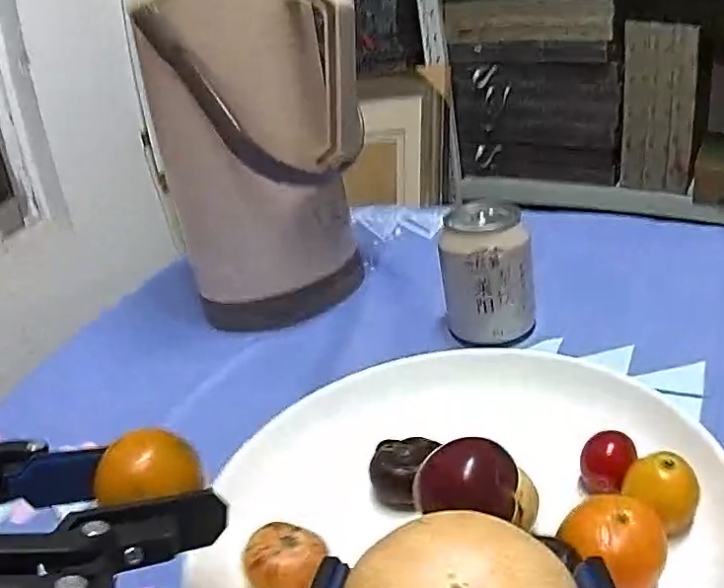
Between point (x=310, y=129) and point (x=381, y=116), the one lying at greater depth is point (x=381, y=116).
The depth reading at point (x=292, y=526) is 26 cm.
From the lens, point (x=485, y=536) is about 10 cm away.
